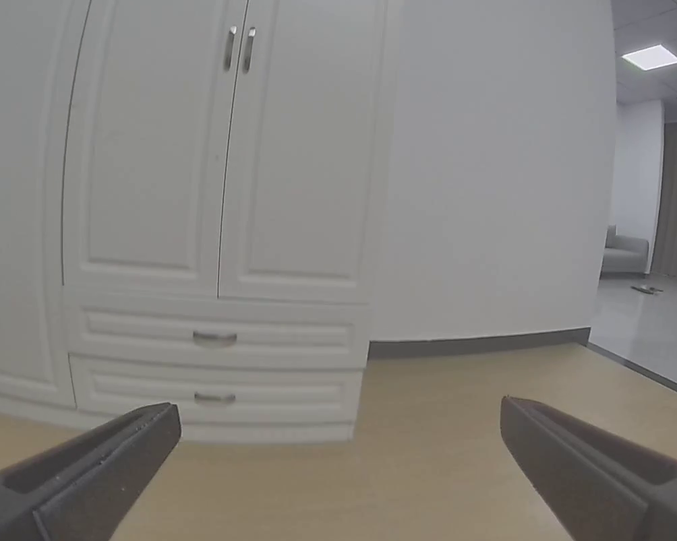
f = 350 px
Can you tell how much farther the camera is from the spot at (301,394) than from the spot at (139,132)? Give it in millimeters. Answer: 240
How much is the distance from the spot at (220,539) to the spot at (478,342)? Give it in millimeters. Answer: 1481
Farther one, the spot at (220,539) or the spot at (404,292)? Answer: spot at (404,292)
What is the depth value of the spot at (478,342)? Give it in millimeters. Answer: 1733
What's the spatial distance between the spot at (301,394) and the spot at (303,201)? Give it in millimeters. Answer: 518
